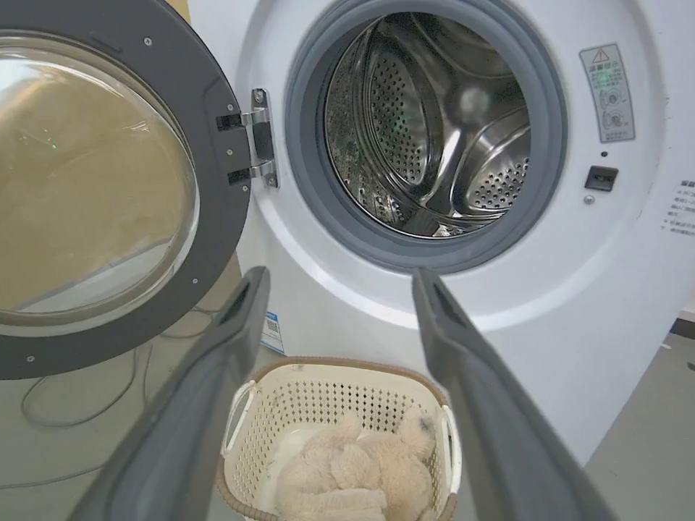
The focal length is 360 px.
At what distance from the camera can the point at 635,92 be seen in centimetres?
29.4

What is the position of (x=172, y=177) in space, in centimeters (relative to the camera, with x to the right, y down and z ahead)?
(-21.3, -10.1, 42.1)

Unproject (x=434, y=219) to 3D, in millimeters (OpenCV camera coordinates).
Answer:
(203, -96, 841)

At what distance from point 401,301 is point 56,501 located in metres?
0.654

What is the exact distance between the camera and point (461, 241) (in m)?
0.460

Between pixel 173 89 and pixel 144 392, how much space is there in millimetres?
629

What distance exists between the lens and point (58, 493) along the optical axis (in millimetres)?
550

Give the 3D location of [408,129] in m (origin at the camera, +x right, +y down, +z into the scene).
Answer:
(0.140, -0.299, 0.812)

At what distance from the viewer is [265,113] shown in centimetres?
49.7

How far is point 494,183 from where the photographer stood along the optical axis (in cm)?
75.5

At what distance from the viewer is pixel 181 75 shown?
15.85 inches

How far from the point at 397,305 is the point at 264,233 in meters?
0.254

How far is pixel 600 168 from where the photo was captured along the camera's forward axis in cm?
33.4

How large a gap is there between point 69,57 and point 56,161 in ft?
0.337

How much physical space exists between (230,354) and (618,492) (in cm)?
74.1

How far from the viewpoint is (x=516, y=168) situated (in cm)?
72.6

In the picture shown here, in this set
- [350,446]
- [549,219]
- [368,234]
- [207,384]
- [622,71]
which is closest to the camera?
[207,384]

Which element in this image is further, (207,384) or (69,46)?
(69,46)

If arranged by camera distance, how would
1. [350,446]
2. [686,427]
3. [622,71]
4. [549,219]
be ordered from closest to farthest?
[622,71] < [549,219] < [350,446] < [686,427]

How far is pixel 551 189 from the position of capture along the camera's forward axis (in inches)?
14.39

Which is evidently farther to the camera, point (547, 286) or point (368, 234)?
point (368, 234)

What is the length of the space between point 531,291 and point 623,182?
5.98 inches
